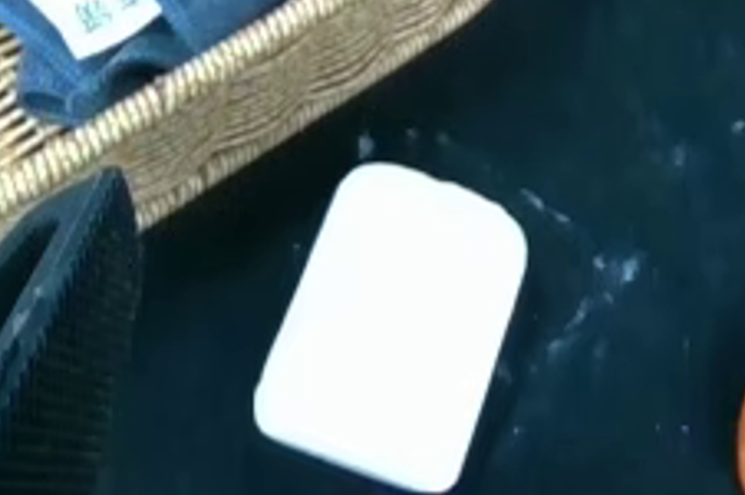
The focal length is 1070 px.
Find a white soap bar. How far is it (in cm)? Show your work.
Pixel: (387, 344)
Edge pixels: (345, 467), (448, 185)
Size in pixels = √((448 - 345)² + (467 - 185)²) = 300 px
Real size ≈ 8.5 cm
Depth = focal length · real size / size in pixels = 1070 · 8.5 / 300 = 30.3 cm
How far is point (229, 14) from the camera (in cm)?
29.3
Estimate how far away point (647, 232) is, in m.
0.340
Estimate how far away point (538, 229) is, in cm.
33.5
